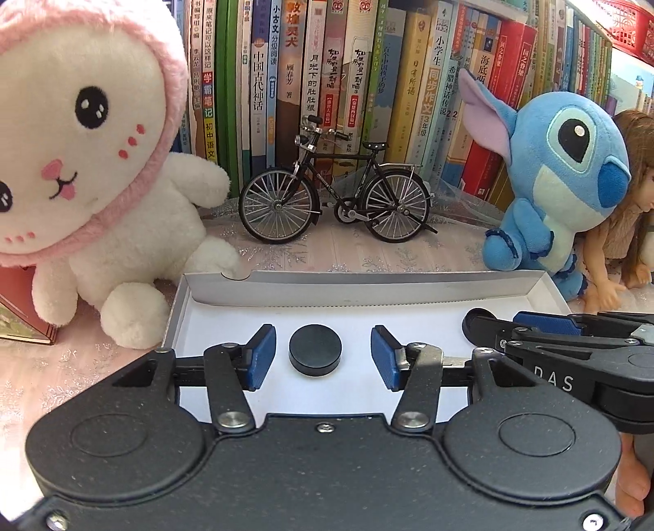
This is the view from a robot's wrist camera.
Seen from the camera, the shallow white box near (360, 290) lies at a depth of 21.2 cm.
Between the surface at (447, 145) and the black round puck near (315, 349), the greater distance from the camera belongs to the surface at (447, 145).
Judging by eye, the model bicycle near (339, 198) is 27.2 cm from the camera.
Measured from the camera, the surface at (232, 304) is 20.9 cm away.
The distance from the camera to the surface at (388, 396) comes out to 17.4 cm.
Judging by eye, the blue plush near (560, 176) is 17.6 cm from the camera.
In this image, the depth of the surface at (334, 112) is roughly 25.9 cm.
